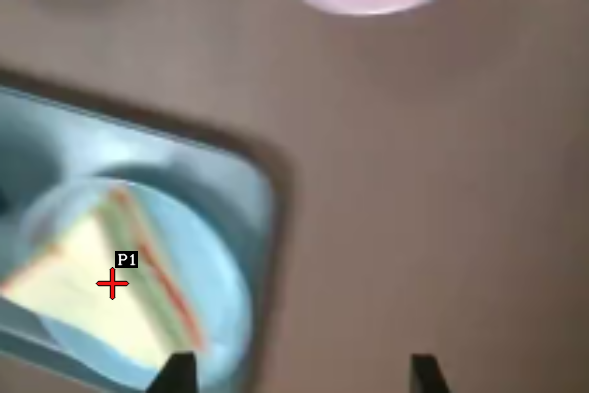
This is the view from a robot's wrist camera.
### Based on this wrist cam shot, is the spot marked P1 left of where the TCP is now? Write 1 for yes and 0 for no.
1

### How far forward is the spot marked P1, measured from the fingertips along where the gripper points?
about 168 millimetres

